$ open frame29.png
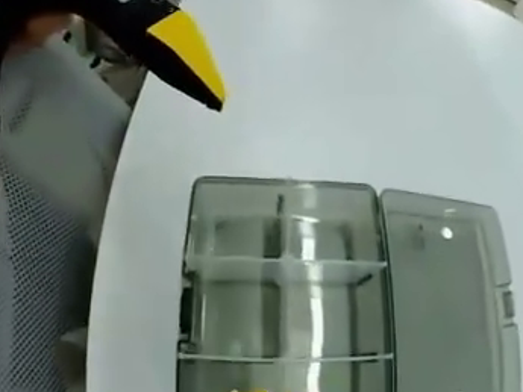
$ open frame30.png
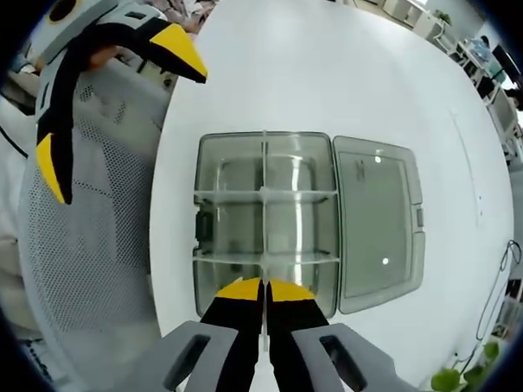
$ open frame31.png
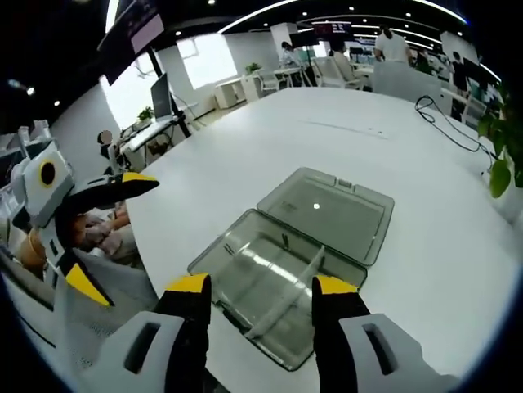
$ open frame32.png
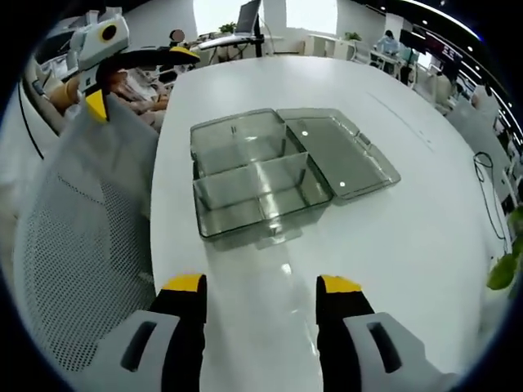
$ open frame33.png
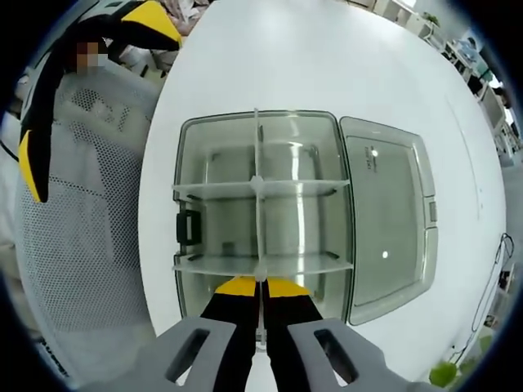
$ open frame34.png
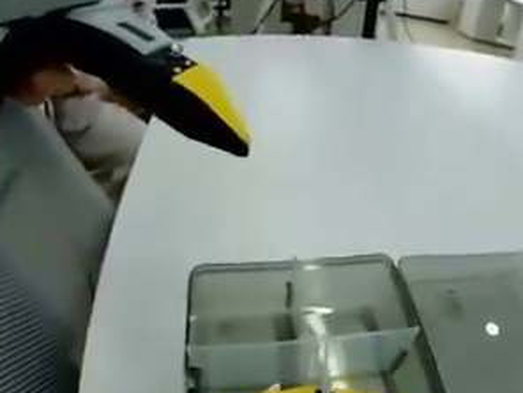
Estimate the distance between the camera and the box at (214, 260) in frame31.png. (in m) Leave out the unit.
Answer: 0.201
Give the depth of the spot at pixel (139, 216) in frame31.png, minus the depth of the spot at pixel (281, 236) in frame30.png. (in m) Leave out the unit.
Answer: 0.187
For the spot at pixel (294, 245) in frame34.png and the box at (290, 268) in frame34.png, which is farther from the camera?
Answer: spot at pixel (294, 245) in frame34.png
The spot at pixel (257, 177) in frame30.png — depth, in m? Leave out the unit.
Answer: 0.187
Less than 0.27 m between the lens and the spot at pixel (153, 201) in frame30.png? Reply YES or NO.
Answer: YES
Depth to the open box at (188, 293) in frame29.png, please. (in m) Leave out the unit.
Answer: 0.164
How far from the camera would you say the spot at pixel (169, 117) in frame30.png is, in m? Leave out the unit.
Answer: 0.210
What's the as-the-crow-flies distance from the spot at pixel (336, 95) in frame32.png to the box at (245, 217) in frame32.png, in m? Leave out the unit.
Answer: 0.377
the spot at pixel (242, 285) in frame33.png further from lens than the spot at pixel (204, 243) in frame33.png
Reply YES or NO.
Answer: NO
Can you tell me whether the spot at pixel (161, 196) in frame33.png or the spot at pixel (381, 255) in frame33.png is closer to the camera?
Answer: spot at pixel (381, 255) in frame33.png
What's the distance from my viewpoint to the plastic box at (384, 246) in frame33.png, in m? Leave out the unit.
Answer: 0.108
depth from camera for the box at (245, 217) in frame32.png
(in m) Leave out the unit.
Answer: 0.179
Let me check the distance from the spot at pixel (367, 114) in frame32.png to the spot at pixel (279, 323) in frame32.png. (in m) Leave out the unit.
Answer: 0.414
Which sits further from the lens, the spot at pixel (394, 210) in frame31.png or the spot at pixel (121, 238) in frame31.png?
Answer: spot at pixel (121, 238) in frame31.png
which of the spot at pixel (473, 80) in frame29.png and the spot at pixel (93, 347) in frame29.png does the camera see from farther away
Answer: spot at pixel (473, 80) in frame29.png
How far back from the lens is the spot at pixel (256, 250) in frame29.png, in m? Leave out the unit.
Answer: 0.219
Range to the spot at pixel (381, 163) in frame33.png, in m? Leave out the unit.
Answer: 0.118
